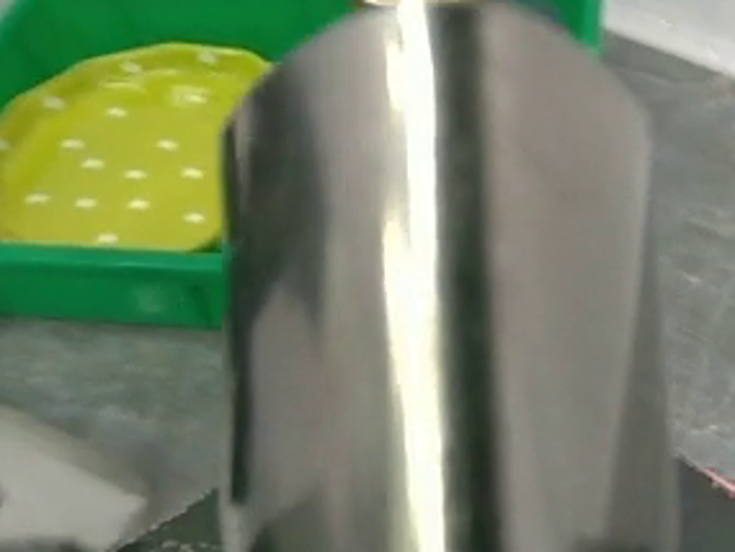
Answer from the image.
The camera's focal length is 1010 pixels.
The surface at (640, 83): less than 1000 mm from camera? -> Yes.
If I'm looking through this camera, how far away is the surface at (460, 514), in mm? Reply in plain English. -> The surface at (460, 514) lies at roughly 72 mm from the camera.
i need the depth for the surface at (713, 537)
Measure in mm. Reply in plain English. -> The z-distance from the camera to the surface at (713, 537) is 77 mm.
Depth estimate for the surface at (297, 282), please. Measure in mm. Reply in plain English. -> From the viewpoint of this photo, the surface at (297, 282) is 87 mm away.
